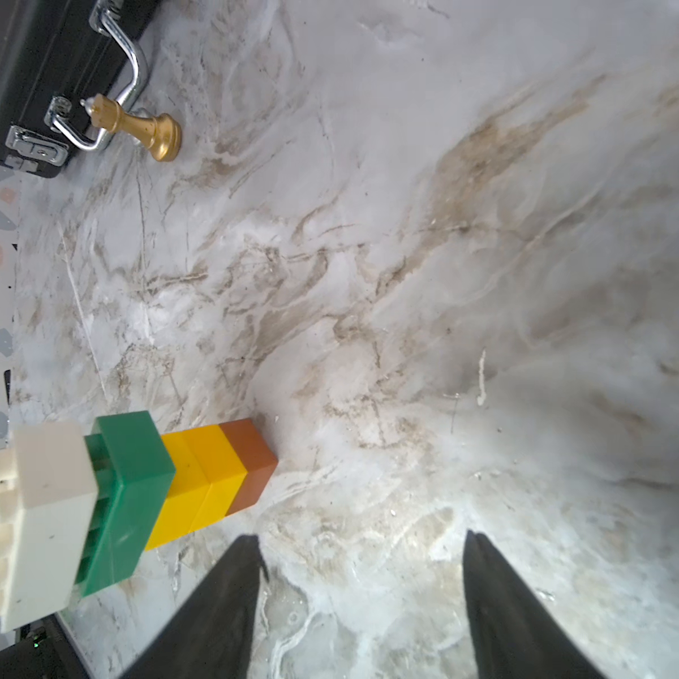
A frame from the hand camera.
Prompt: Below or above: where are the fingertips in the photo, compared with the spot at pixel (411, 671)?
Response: Above

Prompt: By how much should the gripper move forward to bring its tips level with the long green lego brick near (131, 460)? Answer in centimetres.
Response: Roughly 4.2cm

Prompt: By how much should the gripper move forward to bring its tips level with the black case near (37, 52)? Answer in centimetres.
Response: Roughly 27.0cm

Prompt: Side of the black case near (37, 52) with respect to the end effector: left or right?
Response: Left

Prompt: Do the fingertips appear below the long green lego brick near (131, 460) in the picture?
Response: Yes

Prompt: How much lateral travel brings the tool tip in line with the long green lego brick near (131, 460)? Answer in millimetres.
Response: Left by 85mm

